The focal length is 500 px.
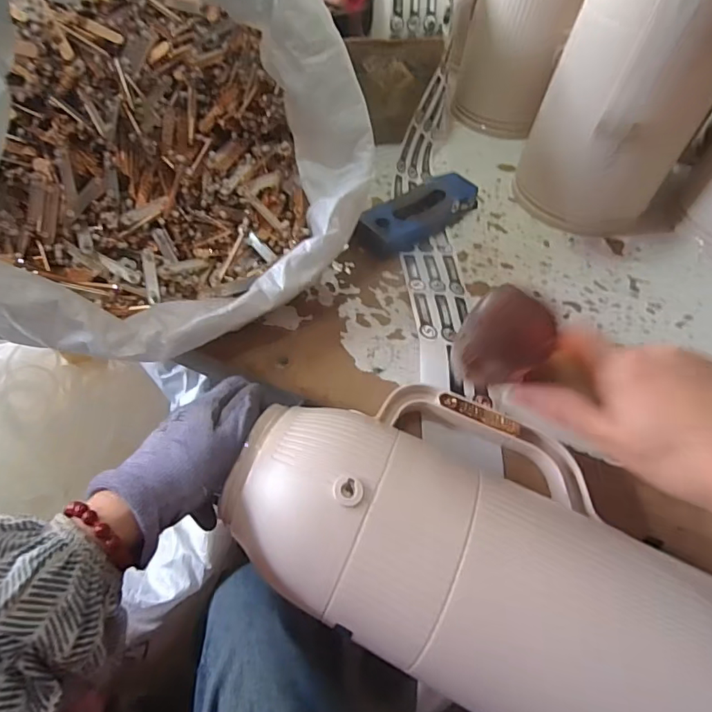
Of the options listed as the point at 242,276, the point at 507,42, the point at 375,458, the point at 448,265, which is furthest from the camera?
the point at 507,42

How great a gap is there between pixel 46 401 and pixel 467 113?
636mm

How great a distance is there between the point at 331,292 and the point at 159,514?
0.803 feet

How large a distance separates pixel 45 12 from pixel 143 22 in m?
0.09

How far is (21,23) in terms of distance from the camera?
1.258 feet

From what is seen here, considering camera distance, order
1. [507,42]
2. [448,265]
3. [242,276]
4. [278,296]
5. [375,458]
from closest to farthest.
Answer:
[375,458] → [278,296] → [242,276] → [448,265] → [507,42]

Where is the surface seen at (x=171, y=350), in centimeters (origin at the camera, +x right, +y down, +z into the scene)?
(-14.4, -0.5, 37.3)

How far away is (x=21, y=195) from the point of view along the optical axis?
39.2 cm

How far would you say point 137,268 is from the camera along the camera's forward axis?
0.42 m

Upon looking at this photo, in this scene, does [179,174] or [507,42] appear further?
[507,42]

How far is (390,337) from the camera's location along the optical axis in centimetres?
43.8

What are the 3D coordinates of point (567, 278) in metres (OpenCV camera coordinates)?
(0.200, -0.077, 0.501)

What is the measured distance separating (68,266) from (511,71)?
1.731ft

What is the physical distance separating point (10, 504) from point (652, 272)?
0.70 m

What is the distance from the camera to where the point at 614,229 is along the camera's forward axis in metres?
0.54

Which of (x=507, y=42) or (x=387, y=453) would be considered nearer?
(x=387, y=453)

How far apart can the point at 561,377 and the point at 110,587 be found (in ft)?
0.89

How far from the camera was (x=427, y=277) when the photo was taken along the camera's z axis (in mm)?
478

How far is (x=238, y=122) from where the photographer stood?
46.3 centimetres

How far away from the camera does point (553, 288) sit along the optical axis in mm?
493

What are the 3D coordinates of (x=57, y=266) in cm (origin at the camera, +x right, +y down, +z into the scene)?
(-25.7, -7.7, 39.5)

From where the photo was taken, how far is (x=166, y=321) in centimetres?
37.4

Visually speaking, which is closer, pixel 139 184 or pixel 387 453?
pixel 387 453
